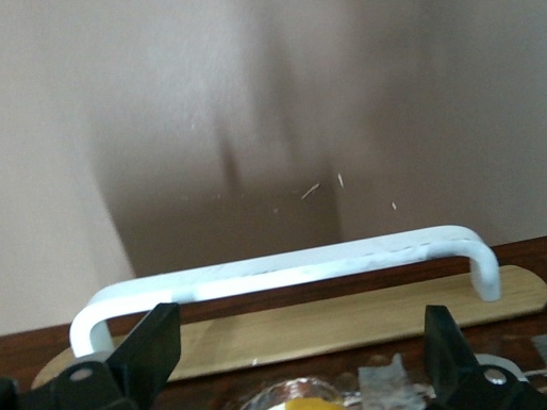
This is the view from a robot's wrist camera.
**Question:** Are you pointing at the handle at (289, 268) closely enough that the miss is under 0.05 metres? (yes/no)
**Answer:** yes

